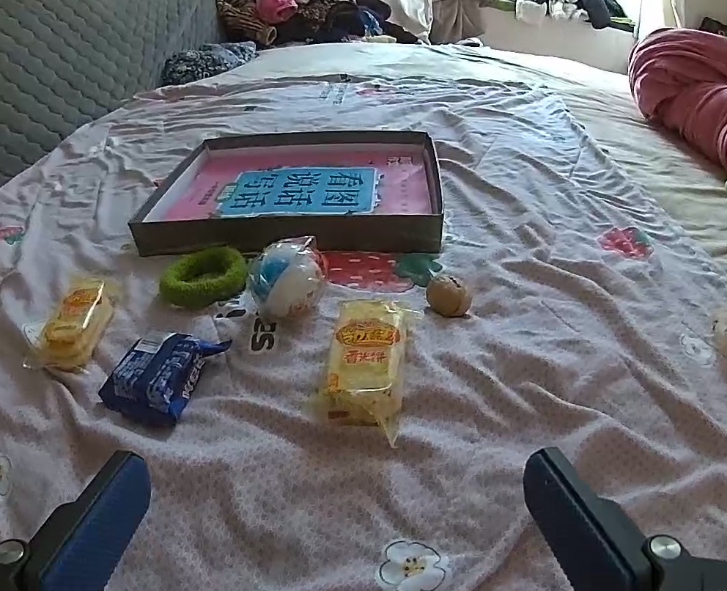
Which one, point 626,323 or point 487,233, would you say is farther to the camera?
point 487,233

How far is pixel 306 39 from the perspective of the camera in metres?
1.691

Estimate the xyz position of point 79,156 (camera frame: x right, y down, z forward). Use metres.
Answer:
(-0.488, -0.251, 0.645)

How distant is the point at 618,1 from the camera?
92.25 inches

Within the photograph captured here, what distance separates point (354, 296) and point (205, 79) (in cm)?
113.4

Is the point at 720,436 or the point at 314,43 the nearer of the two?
the point at 720,436

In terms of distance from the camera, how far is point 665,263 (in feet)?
1.199

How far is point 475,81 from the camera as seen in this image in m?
0.887

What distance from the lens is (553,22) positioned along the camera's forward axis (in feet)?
7.412

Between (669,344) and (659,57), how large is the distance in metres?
0.763

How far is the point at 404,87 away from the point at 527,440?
0.807 metres

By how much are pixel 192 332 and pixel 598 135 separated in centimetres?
71.4

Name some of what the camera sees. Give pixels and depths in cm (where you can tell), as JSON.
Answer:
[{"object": "blue snack pack", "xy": [160, 371], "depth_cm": 24.8}, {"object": "green ring", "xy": [203, 277]}, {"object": "shallow dark box", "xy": [286, 228]}, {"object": "small tan ball", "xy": [449, 295], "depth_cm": 30.6}, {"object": "wrapped blue-and-white ball", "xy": [286, 279], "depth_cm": 28.5}]

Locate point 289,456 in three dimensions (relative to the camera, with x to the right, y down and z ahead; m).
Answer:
(-0.038, 0.082, 0.217)

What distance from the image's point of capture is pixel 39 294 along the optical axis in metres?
0.344

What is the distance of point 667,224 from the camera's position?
1.403ft

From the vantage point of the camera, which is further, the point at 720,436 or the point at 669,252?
the point at 669,252

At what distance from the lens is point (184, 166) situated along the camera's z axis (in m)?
0.513
